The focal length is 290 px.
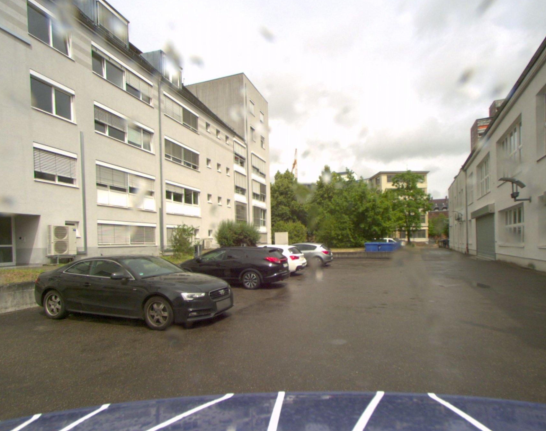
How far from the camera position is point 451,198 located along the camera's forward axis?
4089 centimetres

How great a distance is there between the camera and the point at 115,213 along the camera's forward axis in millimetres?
16420

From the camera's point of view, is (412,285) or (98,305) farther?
(412,285)

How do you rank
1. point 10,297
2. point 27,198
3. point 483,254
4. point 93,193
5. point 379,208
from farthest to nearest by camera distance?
point 379,208, point 483,254, point 93,193, point 27,198, point 10,297

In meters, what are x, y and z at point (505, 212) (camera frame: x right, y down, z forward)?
(14.31, -0.14, 17.67)

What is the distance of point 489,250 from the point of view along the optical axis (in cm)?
2027

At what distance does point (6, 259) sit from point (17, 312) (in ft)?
29.1

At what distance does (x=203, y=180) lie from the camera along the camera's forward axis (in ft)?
81.5

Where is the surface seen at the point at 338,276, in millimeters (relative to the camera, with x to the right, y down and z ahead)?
(3057, 2857, 13281)

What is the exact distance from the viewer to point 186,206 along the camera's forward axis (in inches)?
892

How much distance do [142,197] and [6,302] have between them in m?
12.3

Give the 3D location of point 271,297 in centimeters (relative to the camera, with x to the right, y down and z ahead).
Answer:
(-4, 259, 900)

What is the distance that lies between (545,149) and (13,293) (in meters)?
18.7

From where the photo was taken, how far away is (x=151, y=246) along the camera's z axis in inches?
746

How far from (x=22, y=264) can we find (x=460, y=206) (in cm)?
3808

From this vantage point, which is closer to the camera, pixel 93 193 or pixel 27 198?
pixel 27 198

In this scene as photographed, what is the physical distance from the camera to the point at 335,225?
30862 millimetres

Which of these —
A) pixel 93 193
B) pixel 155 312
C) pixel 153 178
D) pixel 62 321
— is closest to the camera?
pixel 155 312

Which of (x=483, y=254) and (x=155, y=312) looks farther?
(x=483, y=254)

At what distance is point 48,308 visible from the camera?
614 centimetres

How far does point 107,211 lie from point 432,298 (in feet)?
51.3

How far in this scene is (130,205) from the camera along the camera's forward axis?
17.8 m

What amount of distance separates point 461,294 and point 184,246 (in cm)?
1253
